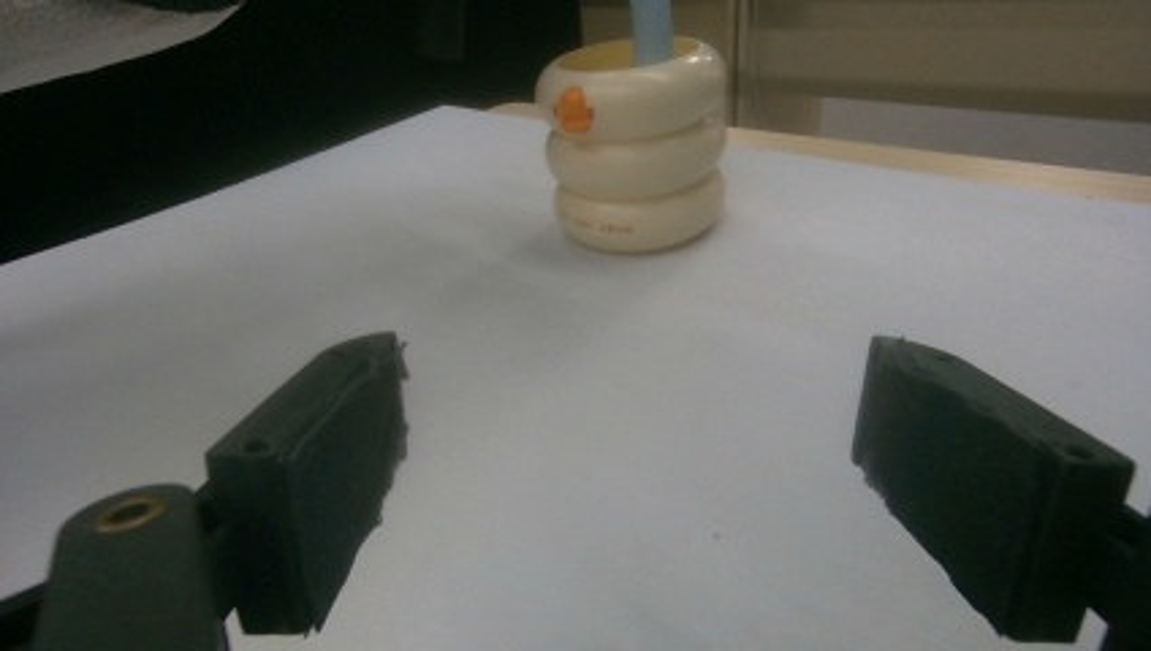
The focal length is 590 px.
Tell me if the cup at pixel (636, 139) would slide into a 1.7 inches opening without touching the sides. Reply YES or NO. Answer: NO.
